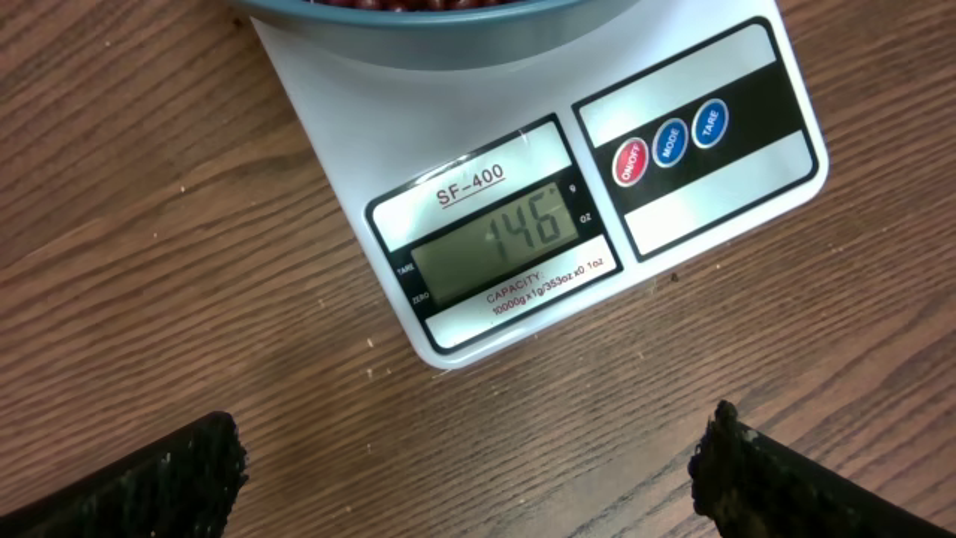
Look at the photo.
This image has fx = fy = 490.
In the end effector's frame, what is the left/right and up/down move toward the bowl near (336, 24)? Round it.
Answer: left 0.02 metres, up 0.07 metres
Is the scale near (545, 174) within a radius of 0.2 metres around the gripper fingertips? (Y/N)
Answer: Y
